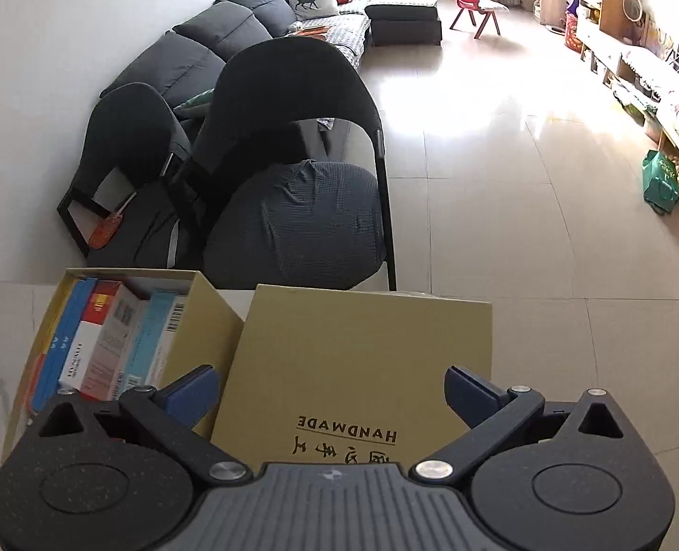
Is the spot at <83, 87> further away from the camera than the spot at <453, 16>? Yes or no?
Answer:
No.
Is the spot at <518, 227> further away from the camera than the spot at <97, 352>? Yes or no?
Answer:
Yes.
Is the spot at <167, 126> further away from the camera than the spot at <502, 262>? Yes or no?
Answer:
No.
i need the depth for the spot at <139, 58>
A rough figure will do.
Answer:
1095 millimeters.
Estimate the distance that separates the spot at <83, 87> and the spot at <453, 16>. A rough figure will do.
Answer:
3157 millimeters.
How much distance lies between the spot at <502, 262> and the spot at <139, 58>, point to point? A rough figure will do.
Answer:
1676 millimeters.
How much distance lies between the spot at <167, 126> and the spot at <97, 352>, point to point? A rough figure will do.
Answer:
846 millimeters.
